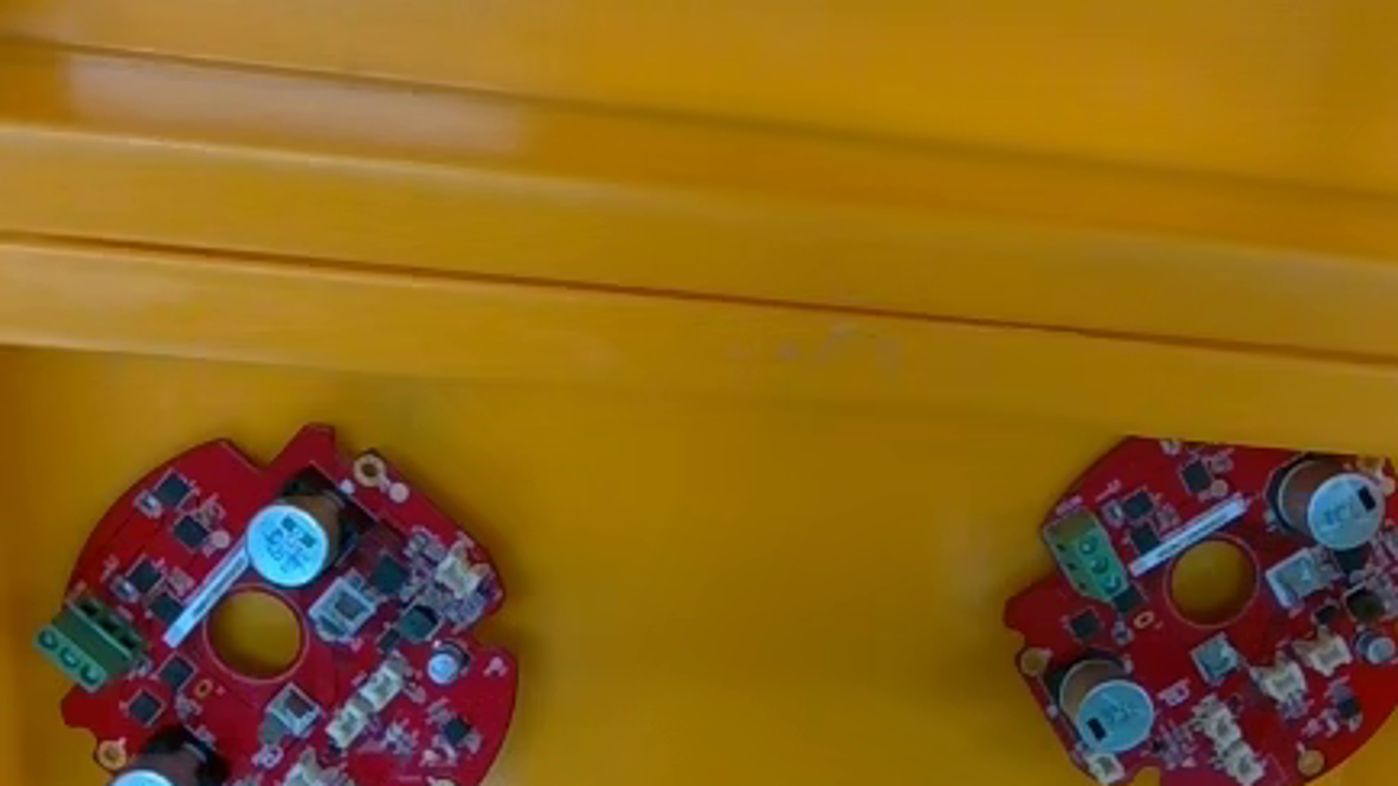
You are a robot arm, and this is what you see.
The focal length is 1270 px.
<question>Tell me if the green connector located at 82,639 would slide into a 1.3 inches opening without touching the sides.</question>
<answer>Yes</answer>
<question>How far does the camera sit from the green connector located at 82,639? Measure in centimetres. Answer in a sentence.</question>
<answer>In camera coordinates, the green connector located at 82,639 has a depth of 24.3 centimetres.</answer>
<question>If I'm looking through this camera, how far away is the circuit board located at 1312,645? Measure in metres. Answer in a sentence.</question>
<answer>The camera sees the circuit board located at 1312,645 at a depth of 0.273 metres.</answer>
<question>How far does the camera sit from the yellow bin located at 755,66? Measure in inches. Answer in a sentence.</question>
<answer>From the lens, the yellow bin located at 755,66 is about 9.2 inches away.</answer>
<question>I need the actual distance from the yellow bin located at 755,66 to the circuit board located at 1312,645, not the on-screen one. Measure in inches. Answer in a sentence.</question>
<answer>Measured in 3D, the distance from the yellow bin located at 755,66 to the circuit board located at 1312,645 is 6.7 inches.</answer>
